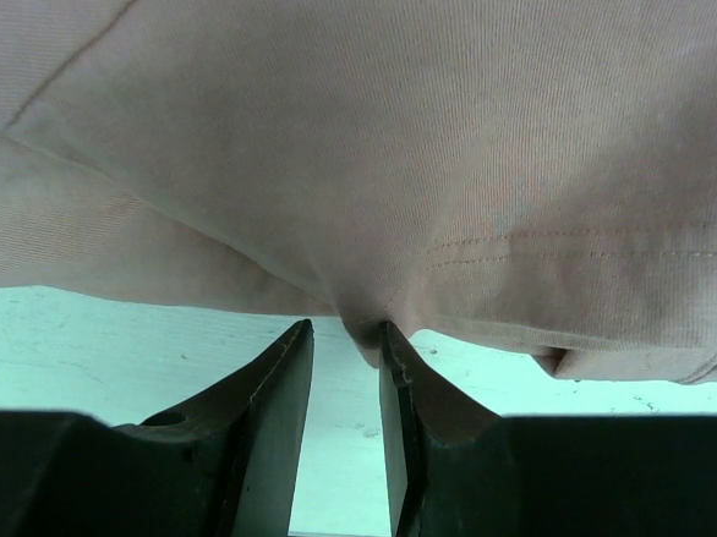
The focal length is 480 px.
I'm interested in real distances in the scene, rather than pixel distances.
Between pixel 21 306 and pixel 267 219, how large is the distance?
0.094 m

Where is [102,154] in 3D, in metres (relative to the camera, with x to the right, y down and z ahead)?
(-0.059, -0.026, 0.110)

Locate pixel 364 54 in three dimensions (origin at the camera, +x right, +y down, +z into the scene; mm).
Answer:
(1, -44, 99)

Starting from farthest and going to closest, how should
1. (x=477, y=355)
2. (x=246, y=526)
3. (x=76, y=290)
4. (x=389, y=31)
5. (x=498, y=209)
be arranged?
(x=477, y=355)
(x=76, y=290)
(x=498, y=209)
(x=389, y=31)
(x=246, y=526)

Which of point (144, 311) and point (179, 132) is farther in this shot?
point (144, 311)

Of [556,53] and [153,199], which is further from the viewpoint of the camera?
[153,199]

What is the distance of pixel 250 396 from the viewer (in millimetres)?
87

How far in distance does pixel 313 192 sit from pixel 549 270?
0.203 ft

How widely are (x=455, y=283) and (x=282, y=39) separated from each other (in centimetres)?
7.6

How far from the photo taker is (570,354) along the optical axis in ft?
0.420

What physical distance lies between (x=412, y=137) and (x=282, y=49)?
3.4cm

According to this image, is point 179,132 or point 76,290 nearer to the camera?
point 179,132

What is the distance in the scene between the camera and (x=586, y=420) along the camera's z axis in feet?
0.108

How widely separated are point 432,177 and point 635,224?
0.047 meters

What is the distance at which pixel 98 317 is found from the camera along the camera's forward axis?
159 mm

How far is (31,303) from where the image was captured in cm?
15.4

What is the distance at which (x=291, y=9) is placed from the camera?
3.68 inches

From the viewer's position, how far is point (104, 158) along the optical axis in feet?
0.364

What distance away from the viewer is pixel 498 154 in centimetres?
11.4

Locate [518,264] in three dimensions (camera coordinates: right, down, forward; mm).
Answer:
(42, -1, 125)

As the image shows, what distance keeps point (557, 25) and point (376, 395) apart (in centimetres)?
14.0

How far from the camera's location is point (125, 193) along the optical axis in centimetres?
12.7

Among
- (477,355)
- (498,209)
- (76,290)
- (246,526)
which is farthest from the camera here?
(477,355)
